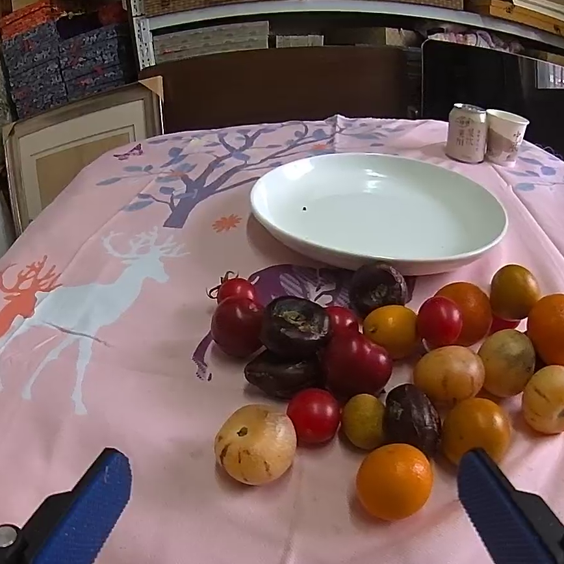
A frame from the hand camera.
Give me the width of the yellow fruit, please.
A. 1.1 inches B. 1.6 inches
B.
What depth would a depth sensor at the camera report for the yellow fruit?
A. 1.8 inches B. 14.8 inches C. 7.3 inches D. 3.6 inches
C.
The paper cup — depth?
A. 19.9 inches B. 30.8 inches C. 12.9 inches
A.
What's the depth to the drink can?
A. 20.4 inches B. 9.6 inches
A.
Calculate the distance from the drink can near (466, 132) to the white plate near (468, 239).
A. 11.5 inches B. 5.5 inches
A.
